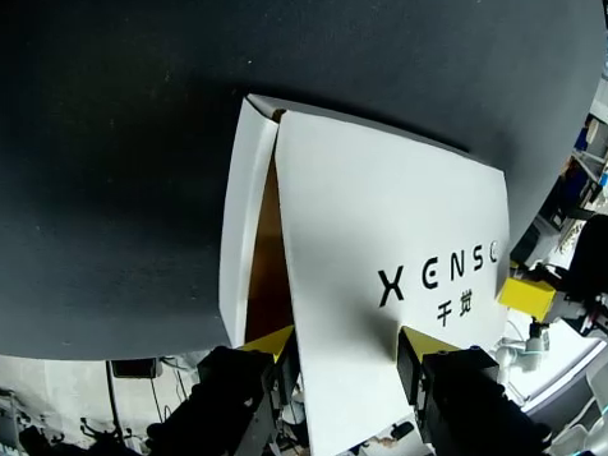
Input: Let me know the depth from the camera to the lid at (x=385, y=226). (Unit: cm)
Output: 11.5 centimetres.
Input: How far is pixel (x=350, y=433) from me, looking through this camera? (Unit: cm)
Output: 11.0 centimetres.
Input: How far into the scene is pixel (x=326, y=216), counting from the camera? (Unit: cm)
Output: 10.0 centimetres.
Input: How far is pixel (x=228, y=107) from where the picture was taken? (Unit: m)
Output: 0.110 metres.
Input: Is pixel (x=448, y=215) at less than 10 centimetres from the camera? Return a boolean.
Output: False
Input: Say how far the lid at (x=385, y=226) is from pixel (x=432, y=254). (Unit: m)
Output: 0.042 metres.
